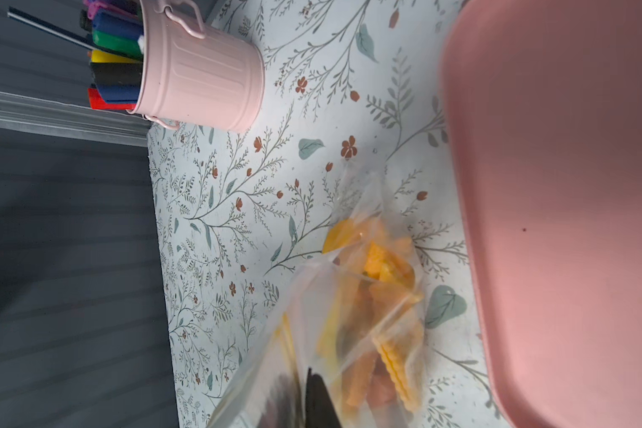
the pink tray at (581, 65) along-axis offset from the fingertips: 0.081 meters
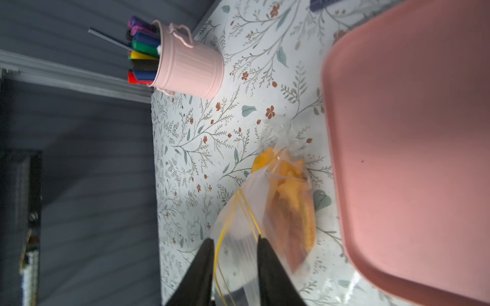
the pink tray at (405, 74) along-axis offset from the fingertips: 0.093 meters
